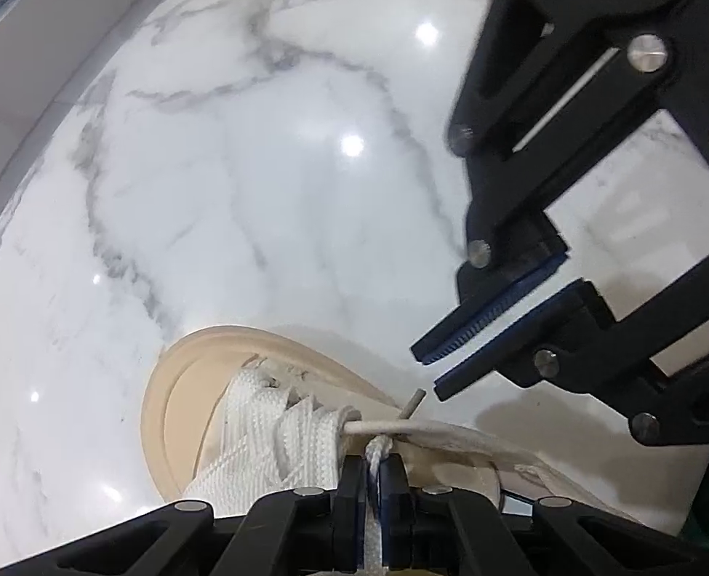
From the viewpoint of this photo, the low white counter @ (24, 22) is 113.8cm away.
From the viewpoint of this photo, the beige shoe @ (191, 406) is 21.5cm away.
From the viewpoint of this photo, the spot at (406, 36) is 35.9cm away.
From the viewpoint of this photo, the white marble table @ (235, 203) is 33.9cm away.
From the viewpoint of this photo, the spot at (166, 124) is 40.1cm away.
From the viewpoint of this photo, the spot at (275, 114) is 36.3cm away.
